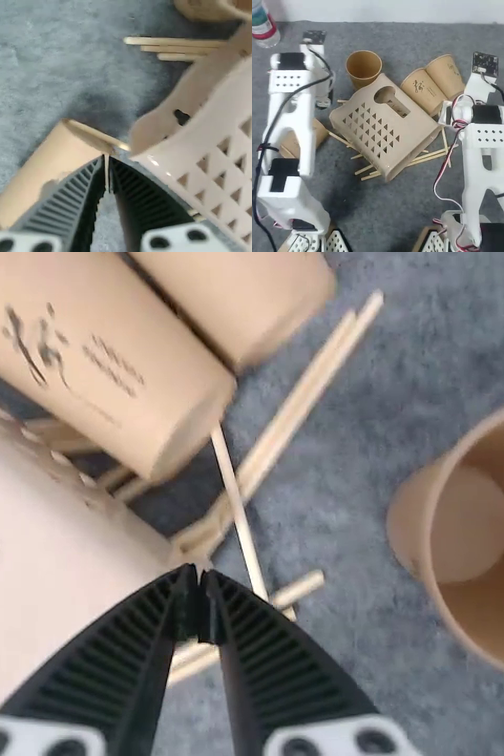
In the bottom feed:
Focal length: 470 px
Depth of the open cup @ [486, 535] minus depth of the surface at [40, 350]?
1.7 inches, approximately.
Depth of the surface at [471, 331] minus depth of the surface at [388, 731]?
5.4 inches, approximately.
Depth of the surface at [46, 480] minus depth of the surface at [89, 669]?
2.8 inches, approximately.
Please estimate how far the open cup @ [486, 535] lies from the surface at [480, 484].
Somewhere around 0.9 inches.
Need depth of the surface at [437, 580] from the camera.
Depth: 8.5 inches.
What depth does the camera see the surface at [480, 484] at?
It's roughly 8.4 inches from the lens.
